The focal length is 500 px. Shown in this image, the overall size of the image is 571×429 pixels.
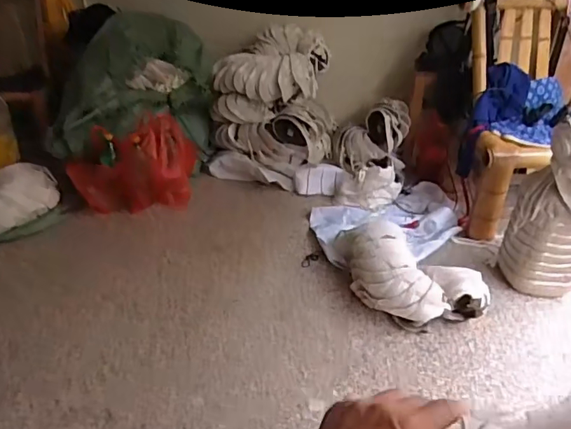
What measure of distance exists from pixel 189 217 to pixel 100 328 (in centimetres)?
56.4

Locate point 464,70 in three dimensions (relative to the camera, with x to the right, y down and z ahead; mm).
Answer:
(601, -483, 1673)

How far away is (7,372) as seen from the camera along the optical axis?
104.8cm

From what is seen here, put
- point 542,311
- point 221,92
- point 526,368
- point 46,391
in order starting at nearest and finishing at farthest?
point 46,391
point 526,368
point 542,311
point 221,92

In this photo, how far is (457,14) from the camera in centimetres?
205.6

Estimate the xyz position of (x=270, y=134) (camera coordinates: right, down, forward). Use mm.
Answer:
(-57, -306, 1910)

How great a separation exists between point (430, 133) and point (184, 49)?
37.53 inches

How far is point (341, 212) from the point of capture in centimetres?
164.6

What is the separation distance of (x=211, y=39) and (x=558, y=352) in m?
1.96

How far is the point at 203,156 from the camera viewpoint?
1951mm

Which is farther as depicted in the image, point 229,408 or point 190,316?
point 190,316

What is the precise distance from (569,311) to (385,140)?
82.7 cm

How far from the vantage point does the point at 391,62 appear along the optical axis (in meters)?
2.17

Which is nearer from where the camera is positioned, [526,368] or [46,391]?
[46,391]

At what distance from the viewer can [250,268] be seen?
1.43 m

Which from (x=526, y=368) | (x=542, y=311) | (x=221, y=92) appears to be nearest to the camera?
(x=526, y=368)

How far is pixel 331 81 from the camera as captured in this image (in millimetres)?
2158

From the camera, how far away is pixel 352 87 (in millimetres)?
2185

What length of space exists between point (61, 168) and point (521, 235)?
4.791 ft

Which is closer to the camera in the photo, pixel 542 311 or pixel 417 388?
pixel 417 388

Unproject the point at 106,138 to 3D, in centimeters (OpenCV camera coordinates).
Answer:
(-57.0, -24.2, 158.7)

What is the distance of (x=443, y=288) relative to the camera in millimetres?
1235

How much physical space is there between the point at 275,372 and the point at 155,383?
0.26 m
